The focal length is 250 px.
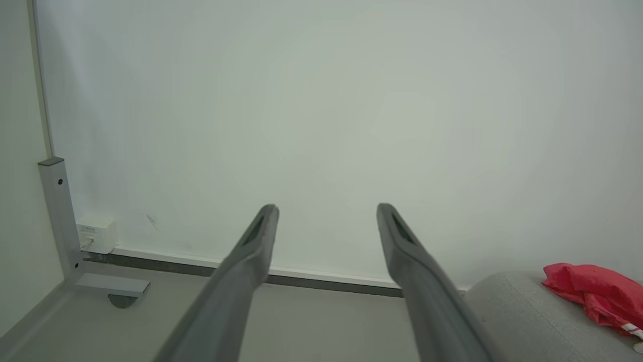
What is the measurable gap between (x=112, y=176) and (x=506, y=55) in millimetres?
1061

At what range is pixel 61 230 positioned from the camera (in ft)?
1.655

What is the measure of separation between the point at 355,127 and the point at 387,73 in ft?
0.487

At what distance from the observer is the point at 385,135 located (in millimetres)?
649

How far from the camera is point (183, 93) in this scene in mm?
565

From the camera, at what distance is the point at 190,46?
0.528m

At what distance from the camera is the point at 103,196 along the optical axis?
0.643 meters

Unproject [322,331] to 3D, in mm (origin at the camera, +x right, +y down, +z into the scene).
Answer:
(1, 398, 694)

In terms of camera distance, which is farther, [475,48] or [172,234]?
[172,234]

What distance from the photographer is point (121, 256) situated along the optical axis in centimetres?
70.0

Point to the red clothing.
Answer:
[597, 294]

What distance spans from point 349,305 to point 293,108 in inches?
24.90

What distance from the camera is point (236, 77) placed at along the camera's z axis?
0.562 m

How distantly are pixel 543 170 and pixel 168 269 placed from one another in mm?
1202

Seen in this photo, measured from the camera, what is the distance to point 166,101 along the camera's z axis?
1.865ft

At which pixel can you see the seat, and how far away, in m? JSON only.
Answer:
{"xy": [523, 311], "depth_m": 0.493}

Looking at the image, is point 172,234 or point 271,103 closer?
point 271,103

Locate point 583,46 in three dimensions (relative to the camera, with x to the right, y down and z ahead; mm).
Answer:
(690, -387, 594)
